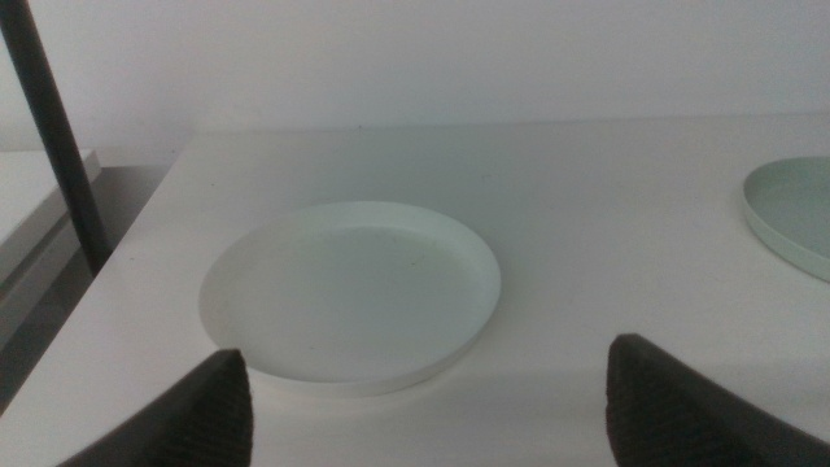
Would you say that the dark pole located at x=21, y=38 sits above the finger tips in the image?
Yes.
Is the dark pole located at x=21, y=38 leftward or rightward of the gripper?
Should be left.
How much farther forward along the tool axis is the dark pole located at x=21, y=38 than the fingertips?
Estimated 0.306 metres.
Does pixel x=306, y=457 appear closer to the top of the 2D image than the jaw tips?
No.
